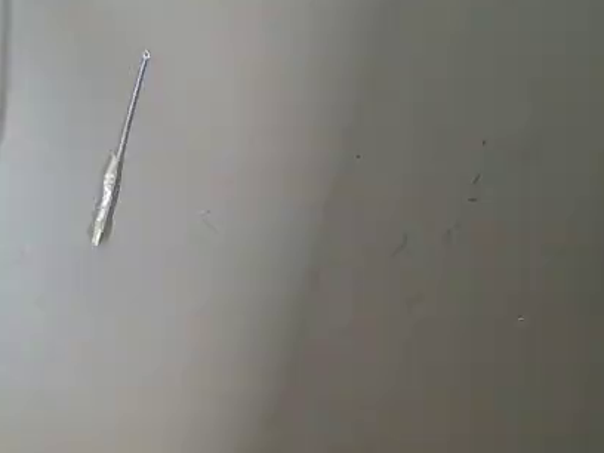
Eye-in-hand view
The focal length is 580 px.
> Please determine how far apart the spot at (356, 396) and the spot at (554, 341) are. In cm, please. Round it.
Looks like 21 cm.
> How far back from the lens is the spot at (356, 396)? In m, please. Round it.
0.60 m, roughly.
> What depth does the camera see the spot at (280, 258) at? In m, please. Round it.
I'd say 0.58 m.
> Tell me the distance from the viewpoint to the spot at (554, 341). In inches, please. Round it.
Around 24 in.
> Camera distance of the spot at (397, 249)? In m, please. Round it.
Somewhere near 0.59 m.
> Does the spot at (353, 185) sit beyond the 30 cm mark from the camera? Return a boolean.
true
